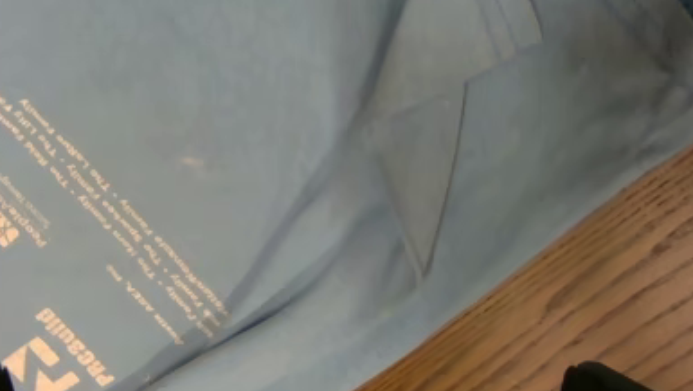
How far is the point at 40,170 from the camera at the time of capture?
277 millimetres

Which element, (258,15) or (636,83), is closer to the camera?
(636,83)

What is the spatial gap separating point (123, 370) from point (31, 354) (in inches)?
2.42

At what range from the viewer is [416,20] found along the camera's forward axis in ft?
0.70

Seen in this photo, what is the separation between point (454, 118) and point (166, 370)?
203mm

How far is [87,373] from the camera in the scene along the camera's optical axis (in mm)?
324

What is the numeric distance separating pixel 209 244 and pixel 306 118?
80mm

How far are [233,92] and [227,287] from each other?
9.6 centimetres

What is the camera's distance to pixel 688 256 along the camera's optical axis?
0.768 feet

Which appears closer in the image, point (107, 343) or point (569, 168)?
point (569, 168)

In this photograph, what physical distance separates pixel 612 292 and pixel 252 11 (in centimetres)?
18.2

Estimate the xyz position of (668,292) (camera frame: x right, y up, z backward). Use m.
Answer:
(0.124, -0.037, -0.241)

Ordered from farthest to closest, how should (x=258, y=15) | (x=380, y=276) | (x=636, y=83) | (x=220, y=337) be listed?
(x=220, y=337) > (x=380, y=276) > (x=258, y=15) > (x=636, y=83)

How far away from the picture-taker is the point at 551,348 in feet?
0.85

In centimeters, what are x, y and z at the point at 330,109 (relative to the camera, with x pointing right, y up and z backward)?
(-0.7, 3.5, -23.7)

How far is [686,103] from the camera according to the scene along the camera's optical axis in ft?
0.64

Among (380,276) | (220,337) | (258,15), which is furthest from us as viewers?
(220,337)

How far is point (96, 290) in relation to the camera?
29.9 centimetres

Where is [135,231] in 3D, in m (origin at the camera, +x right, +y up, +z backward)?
(-0.104, -0.018, -0.279)

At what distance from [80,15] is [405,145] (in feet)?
0.50

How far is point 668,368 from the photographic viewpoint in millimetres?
253

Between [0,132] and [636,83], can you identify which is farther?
[0,132]

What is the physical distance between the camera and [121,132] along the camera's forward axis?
0.853ft
